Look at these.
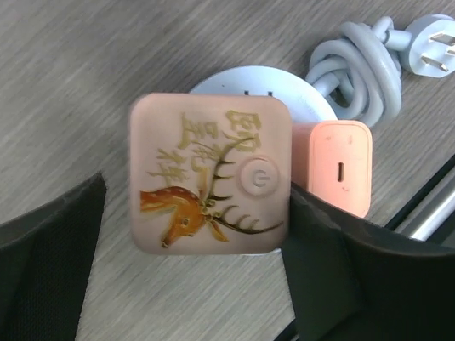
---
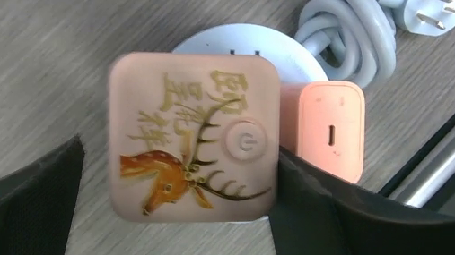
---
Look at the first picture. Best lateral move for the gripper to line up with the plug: right.
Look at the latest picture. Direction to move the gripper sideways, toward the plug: right.
